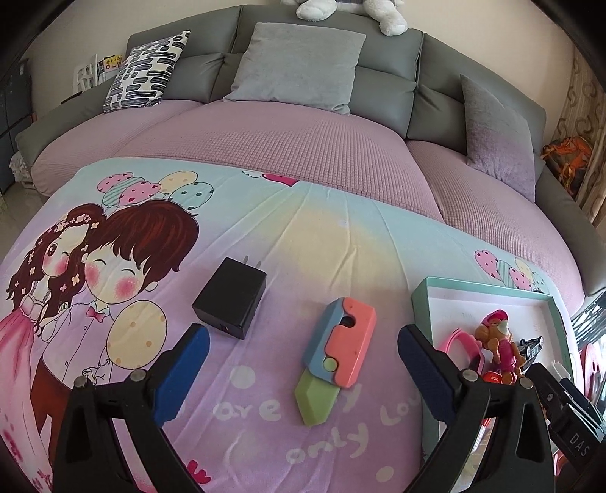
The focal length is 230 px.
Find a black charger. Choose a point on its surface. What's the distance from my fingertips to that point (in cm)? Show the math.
Where the fingertips would meet: at (301, 321), depth ≈ 13.1 cm
Black charger: at (226, 303), depth ≈ 15.5 cm
Ahead = object depth - fingertip depth = 15.5 - 13.1 = 2.4 cm
Right of the fingertips ≈ -5.3 cm
Down from the fingertips ≈ -0.5 cm
Distance = √(ahead² + right² + down²) = √(2.4² + (-5.3)² + (-0.5)²) = 5.8 cm
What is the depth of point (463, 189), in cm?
42.5
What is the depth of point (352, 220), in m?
0.27
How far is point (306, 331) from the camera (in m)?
0.18
